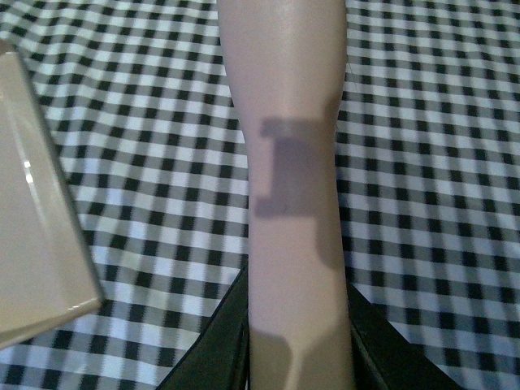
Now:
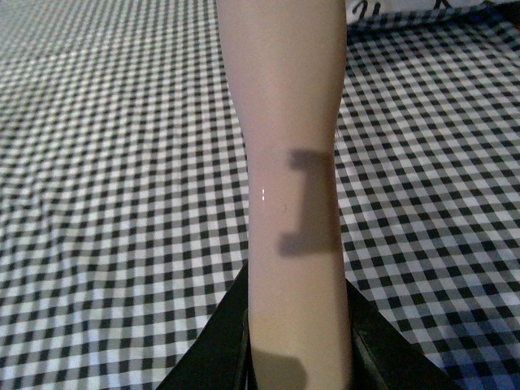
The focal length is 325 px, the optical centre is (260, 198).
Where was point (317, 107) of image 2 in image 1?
moved
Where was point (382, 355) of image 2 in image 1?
on the gripper
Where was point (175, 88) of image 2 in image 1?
out of view
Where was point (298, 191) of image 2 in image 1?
moved
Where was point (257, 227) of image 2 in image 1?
moved
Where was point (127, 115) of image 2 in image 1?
out of view
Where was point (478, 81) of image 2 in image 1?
out of view
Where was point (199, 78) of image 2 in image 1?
out of view
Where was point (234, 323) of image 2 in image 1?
on the gripper
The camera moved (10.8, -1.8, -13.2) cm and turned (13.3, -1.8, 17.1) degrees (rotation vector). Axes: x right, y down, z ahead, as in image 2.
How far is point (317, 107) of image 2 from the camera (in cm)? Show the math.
Match in image 1: it moved, so can't triangulate
Depth by eye ≈ 8.5 cm
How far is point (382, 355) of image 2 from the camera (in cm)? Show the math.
Match in image 1: it moves with the camera, so can't triangulate
Depth by eye ≈ 6.3 cm
